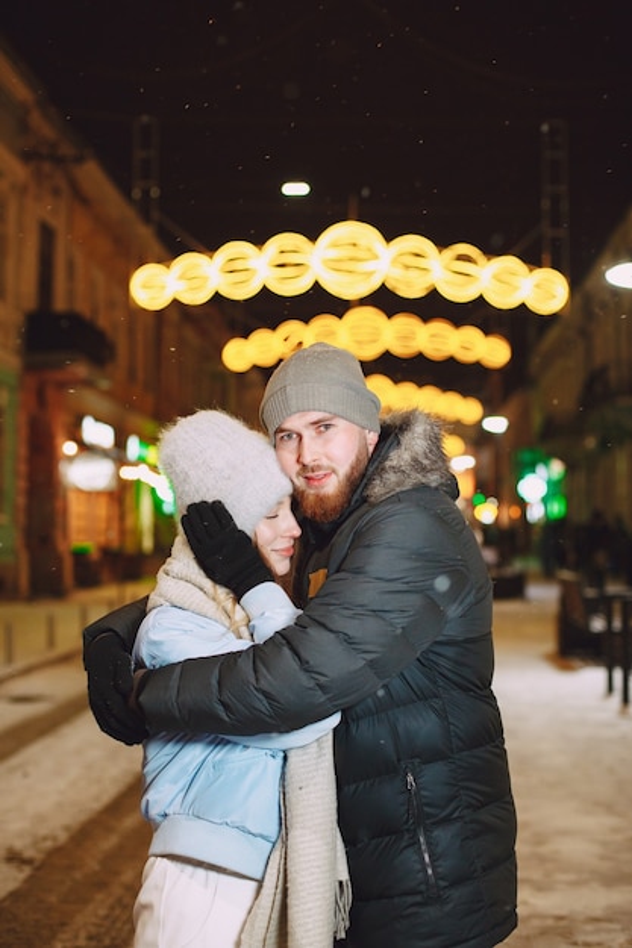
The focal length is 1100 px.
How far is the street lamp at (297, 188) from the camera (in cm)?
1150.8
